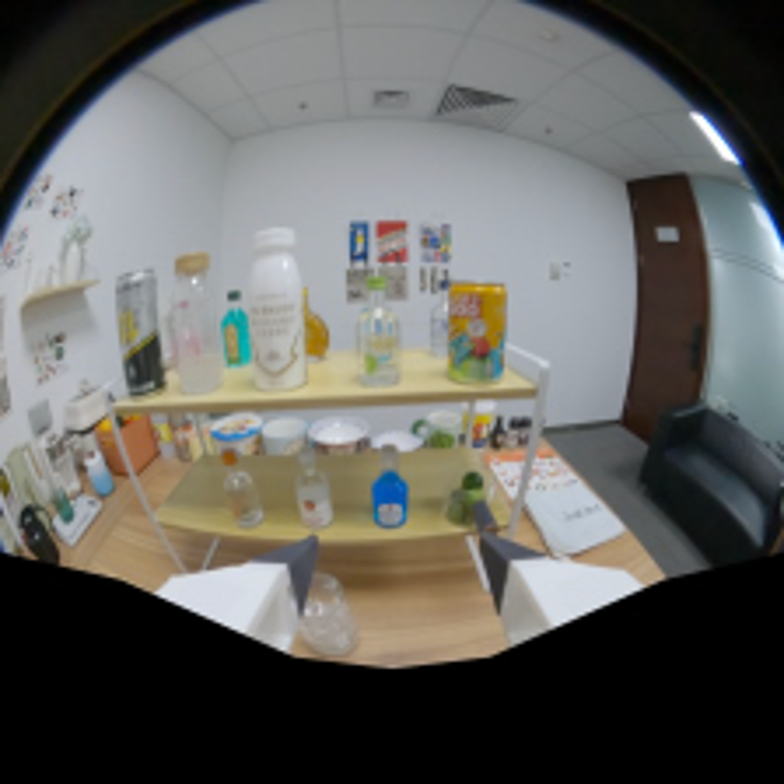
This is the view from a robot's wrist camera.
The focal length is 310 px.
[request] Determine the physical width of the yellow can at <477, 313>. (Unit: centimetres) Digits only.
[reply] 5.1
[request] how far is it the small bottle at <390, 491> to the yellow can at <477, 313>
(Unit: centimetres) Digits only.
[reply] 20.0
[request] The yellow can at <477, 313> vs the small bottle at <390, 491>, which is nearer the lens?
[reply] yellow can
